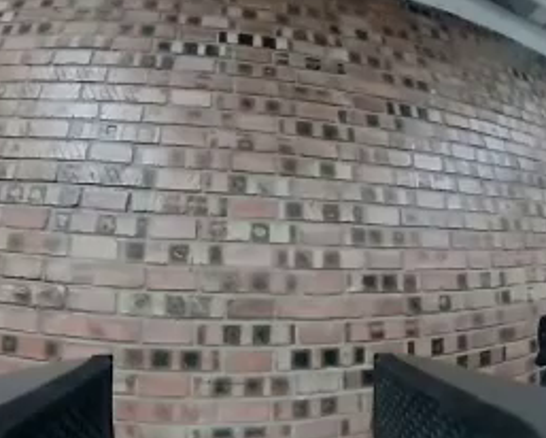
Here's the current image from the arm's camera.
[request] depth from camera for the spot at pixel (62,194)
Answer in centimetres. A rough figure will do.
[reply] It's roughly 66 cm from the lens.
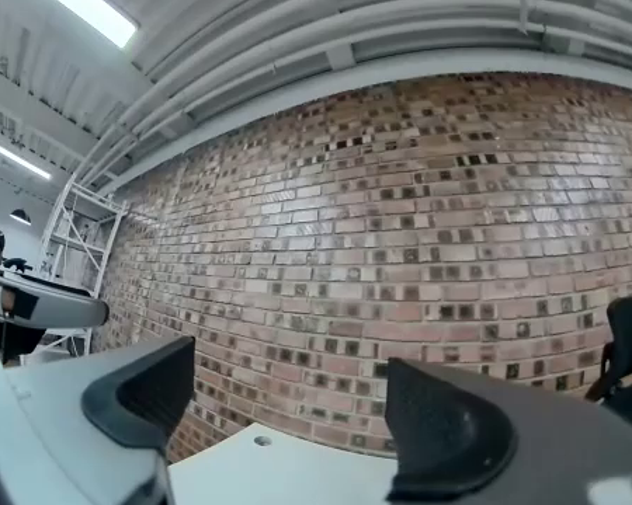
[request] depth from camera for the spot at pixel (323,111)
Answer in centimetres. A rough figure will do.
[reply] It's roughly 100 cm from the lens.
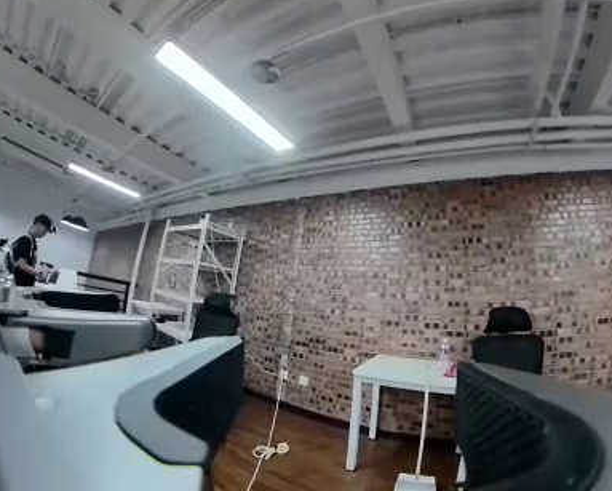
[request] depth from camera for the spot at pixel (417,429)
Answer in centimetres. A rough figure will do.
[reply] It's roughly 157 cm from the lens.
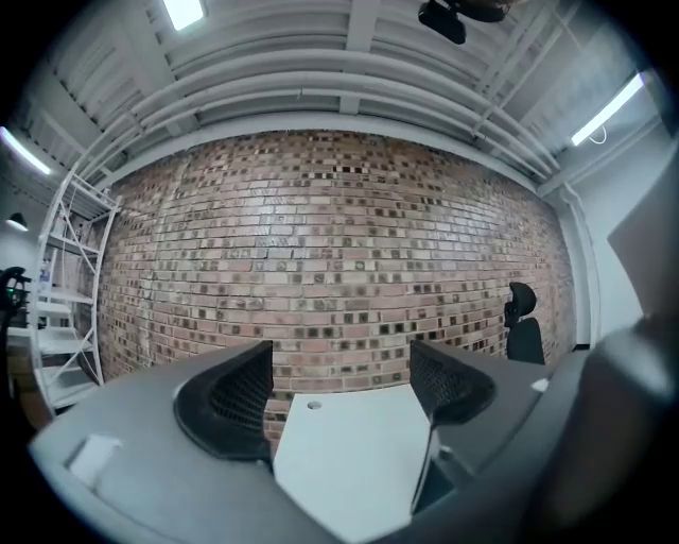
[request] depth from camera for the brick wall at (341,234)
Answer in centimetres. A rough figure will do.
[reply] It's roughly 76 cm from the lens.
